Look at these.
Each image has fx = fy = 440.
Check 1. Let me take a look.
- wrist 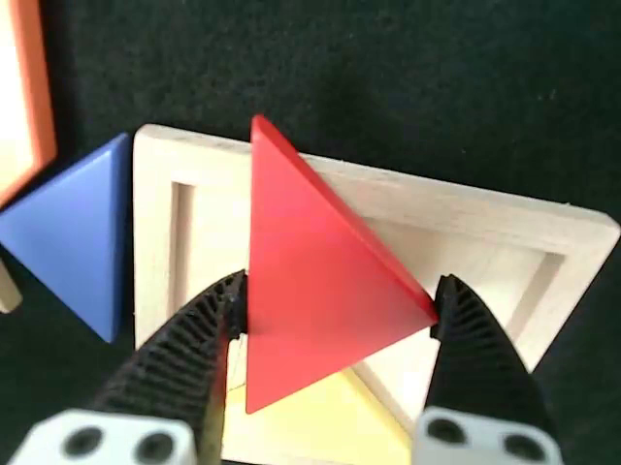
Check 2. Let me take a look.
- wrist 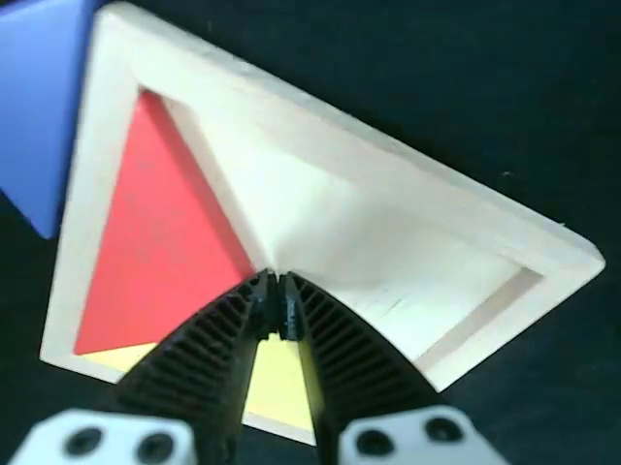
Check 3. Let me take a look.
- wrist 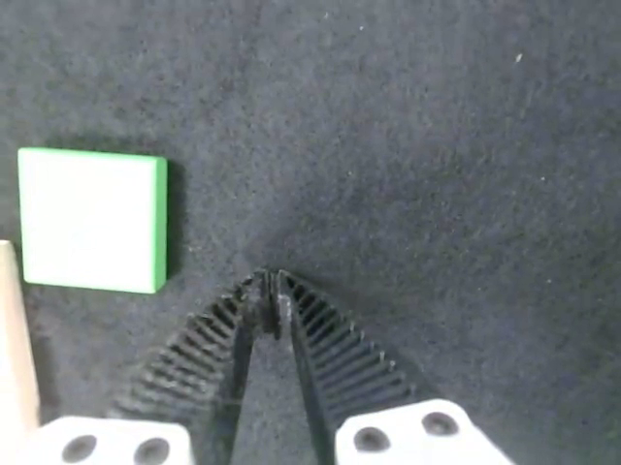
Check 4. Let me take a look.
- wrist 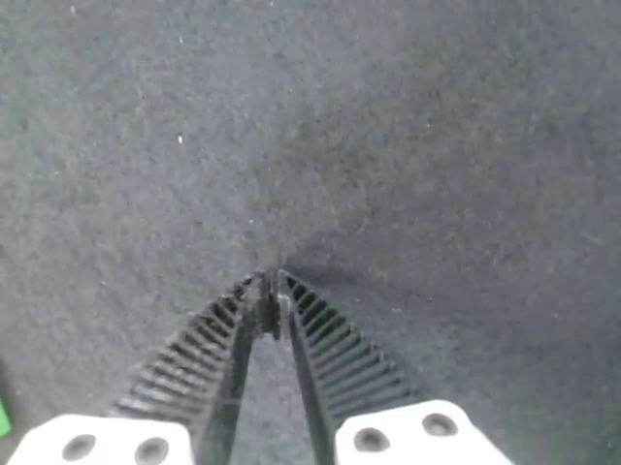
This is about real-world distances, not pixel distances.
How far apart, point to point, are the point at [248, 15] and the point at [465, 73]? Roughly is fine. about 0.06 meters
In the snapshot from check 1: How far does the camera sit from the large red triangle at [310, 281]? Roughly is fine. about 0.11 meters
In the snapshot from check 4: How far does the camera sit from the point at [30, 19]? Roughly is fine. about 0.13 meters
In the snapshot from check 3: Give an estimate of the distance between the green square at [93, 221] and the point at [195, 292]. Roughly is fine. about 0.03 meters
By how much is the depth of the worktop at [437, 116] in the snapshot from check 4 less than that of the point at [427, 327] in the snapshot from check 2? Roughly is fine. 0.03 meters
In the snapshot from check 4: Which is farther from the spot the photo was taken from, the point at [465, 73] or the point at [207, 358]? the point at [465, 73]
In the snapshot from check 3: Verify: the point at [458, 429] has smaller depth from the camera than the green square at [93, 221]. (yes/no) yes
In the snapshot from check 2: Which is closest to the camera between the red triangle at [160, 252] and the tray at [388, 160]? the tray
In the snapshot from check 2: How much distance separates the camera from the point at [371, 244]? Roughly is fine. about 0.13 meters
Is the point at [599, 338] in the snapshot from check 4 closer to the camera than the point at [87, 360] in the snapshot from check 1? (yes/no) yes
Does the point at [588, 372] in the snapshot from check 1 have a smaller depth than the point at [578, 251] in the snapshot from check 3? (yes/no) no
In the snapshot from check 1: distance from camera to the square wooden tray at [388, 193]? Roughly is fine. about 0.12 meters
